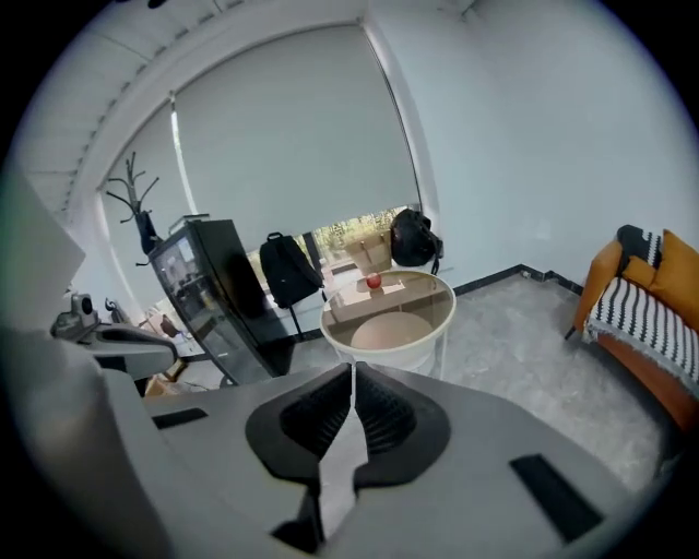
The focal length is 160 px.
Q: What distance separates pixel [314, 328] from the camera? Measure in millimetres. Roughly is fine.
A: Pixel [314, 328] sits about 1273 mm away.
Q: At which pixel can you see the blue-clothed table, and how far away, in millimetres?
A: I don't see any blue-clothed table in this image.
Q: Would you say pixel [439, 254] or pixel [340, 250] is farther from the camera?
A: It would be pixel [340, 250].
